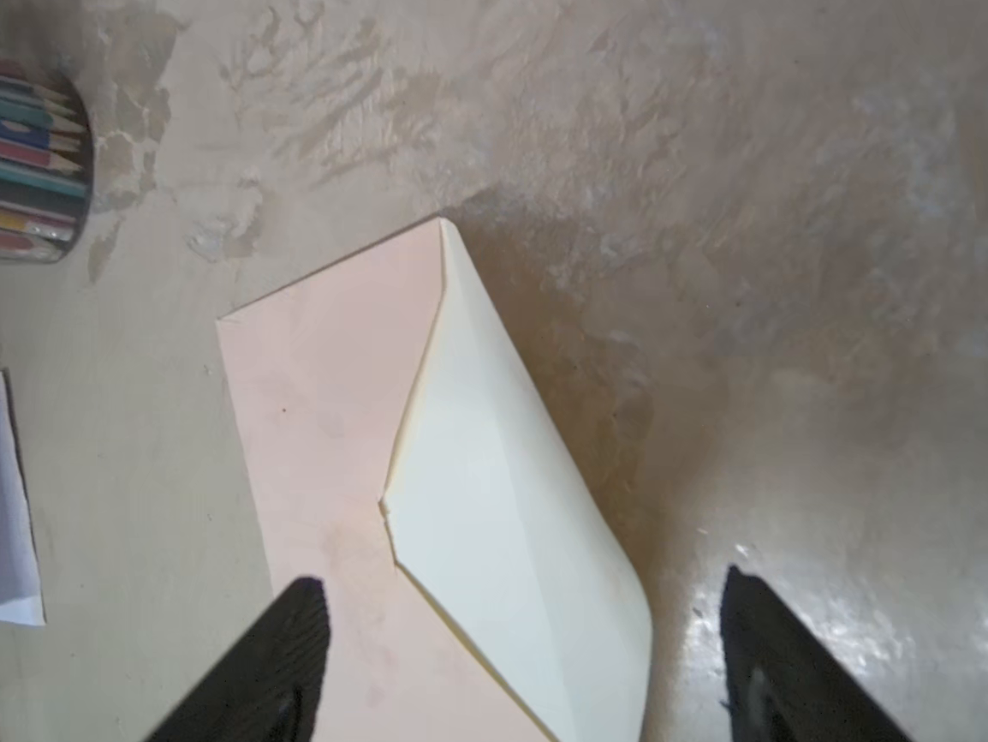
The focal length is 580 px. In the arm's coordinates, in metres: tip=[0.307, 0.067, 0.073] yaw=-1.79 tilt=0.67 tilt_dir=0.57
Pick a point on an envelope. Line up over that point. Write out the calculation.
Envelope: at (419, 493)
Spot straight below the gripper: (634, 499)
Offset right in the image ≈ -0.068 m
Offset up in the image ≈ -0.009 m
Image right, in the arm's axes = (cos(yaw), sin(yaw)) = (cos(-1.79), sin(-1.79)) = (-0.217, -0.976)
Image up, in the arm's axes = (-sin(yaw), cos(yaw)) = (0.976, -0.217)
Move = offset right × image right + offset up × image up = -0.068 × (-0.217, -0.976) + (-0.009) × (0.976, -0.217) = (0.006, 0.068) m
Target = tip + move = (0.307, 0.067) + (0.006, 0.068) = (0.313, 0.135) m
Distance to move = √(0.006² + 0.068²) = 0.068 m
Already lined up (within 0.02 m)? 0.068 ≥ 0.02, so no
